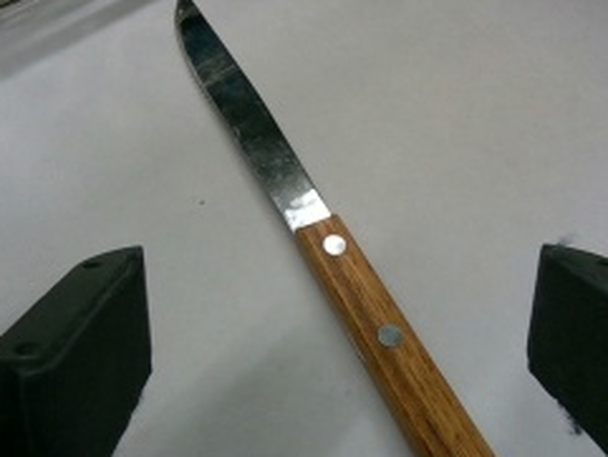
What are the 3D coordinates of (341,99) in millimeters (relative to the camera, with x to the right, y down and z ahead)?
(13, -43, 185)

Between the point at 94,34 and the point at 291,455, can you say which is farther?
the point at 94,34

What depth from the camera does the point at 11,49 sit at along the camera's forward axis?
0.18m

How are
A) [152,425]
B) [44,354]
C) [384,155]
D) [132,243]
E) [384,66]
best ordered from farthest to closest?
[384,66] > [384,155] > [132,243] > [152,425] > [44,354]

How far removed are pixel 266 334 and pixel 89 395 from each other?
0.07 meters

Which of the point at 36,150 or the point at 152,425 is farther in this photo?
the point at 36,150

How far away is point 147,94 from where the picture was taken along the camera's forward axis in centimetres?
17.5

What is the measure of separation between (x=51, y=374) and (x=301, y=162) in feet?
0.37

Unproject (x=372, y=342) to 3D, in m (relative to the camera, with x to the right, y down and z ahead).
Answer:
(0.016, 0.028, 0.132)

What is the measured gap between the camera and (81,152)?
0.16 meters

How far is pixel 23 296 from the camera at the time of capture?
0.14 meters

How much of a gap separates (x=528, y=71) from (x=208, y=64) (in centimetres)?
11.8

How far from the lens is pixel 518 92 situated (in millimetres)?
199

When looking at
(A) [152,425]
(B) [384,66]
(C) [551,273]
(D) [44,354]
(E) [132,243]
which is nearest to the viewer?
(D) [44,354]

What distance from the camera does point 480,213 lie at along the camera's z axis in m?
0.17

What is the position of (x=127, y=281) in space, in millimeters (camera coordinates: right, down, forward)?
(-28, 8, 85)

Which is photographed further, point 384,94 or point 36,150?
point 384,94

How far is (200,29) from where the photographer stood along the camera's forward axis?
0.19 m

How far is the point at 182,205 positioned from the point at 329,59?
78 mm

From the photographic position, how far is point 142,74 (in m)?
0.18

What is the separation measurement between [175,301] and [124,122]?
62mm

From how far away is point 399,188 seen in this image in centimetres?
17.0

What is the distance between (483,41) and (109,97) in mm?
138
